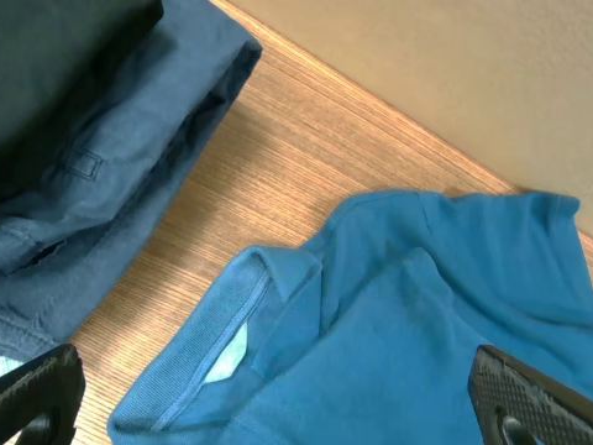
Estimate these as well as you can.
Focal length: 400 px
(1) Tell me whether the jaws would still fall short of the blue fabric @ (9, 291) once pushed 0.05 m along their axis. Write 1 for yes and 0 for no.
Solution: 1
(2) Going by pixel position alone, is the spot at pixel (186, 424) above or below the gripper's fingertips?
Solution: below
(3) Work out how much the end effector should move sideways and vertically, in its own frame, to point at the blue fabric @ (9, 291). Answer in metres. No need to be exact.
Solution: left 0.14 / down 0.05
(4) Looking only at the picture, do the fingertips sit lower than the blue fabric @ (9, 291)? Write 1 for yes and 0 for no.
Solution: 1
